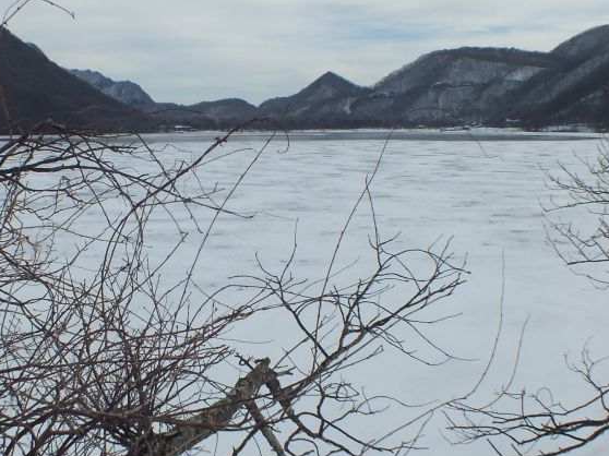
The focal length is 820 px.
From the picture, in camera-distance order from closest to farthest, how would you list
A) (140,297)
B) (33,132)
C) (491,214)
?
(33,132) < (140,297) < (491,214)

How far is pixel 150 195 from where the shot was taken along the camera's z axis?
2734mm

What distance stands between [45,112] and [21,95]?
579 mm

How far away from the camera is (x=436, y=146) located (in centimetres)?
6626

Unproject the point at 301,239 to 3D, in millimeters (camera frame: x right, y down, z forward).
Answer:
(-131, 301, 21842)

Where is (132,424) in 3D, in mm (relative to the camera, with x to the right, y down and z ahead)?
(-705, 803, 3277)

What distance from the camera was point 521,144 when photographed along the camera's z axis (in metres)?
72.6

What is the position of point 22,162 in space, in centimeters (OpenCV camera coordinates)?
(-109, -26, 306)

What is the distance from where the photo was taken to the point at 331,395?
369cm

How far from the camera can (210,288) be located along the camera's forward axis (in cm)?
1614

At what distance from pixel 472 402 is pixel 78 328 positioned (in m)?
10.0

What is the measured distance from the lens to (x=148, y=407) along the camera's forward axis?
9.80 feet

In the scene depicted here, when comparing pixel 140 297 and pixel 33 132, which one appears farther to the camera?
pixel 140 297

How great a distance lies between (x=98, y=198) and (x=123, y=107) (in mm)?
353

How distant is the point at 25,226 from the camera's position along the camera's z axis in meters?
3.37

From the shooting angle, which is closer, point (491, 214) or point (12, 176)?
point (12, 176)

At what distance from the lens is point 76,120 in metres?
3.12

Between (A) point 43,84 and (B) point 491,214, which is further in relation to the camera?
(B) point 491,214

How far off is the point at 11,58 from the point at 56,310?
1.07 metres

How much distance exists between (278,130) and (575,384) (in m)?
12.1

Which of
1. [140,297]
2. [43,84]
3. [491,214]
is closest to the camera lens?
[43,84]

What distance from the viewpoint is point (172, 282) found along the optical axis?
1587 cm

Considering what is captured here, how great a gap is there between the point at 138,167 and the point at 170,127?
349 millimetres
